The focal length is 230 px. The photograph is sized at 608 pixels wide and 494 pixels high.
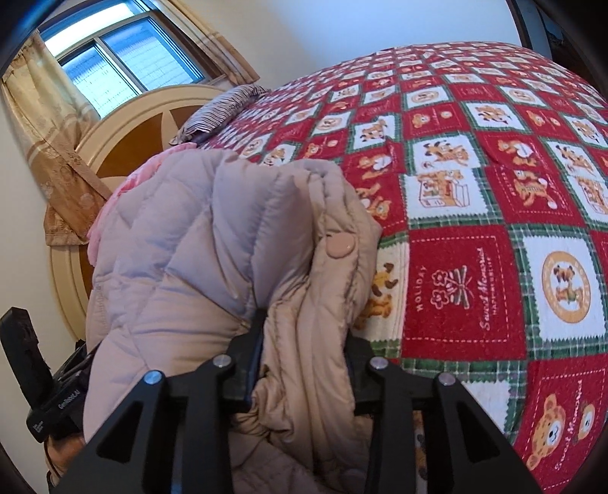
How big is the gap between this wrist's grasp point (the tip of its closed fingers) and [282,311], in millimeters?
32

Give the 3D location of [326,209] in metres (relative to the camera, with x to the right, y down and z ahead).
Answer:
(0.016, -0.026, 0.121)

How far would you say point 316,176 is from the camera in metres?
0.138

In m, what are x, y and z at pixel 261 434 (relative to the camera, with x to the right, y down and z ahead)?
(-0.013, 0.065, 0.068)

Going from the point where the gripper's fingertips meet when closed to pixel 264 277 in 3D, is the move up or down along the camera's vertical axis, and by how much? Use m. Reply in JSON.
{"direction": "up", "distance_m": 0.028}

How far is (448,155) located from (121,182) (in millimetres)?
1319

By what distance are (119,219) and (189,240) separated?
153 millimetres

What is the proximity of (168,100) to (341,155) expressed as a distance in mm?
1409

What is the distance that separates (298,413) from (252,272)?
0.065 m

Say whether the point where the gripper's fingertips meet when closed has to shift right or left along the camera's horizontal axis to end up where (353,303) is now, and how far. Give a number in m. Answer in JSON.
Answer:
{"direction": "right", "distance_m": 0.024}

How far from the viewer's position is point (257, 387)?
2.87 inches

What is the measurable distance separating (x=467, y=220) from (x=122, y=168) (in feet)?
4.483

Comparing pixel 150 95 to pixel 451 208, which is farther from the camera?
pixel 150 95

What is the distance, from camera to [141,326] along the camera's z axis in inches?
3.79

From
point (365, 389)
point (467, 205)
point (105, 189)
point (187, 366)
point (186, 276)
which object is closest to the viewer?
point (365, 389)

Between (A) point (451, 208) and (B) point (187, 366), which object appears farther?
(A) point (451, 208)

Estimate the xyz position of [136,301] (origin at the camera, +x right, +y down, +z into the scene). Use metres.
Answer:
(-0.091, 0.024, 0.108)

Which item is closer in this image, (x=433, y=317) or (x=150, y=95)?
(x=433, y=317)

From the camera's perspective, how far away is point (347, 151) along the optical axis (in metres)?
0.297

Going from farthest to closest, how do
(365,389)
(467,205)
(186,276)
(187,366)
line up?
1. (467,205)
2. (186,276)
3. (187,366)
4. (365,389)

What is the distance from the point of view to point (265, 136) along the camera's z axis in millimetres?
490

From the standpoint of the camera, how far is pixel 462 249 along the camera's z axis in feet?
0.443

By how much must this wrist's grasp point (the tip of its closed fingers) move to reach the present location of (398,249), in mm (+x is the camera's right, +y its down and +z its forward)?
(77, -44, 38)

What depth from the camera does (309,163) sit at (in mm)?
150

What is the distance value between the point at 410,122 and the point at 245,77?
1841 millimetres

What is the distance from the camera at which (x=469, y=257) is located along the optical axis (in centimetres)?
12.9

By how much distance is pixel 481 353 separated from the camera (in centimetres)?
9.3
